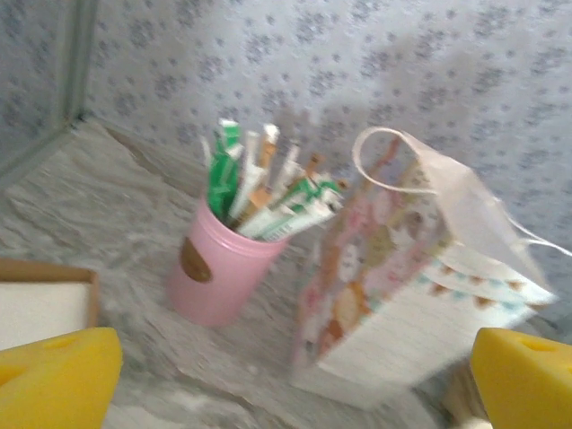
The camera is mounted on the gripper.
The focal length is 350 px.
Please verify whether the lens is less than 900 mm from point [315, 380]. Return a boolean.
True
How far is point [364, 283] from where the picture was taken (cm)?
36.0 cm from the camera.
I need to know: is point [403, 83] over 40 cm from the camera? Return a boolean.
True
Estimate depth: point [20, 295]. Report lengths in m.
About 0.324 m from the camera.
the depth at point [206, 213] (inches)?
Its depth is about 13.6 in.
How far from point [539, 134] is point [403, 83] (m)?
Looks like 0.265 m.
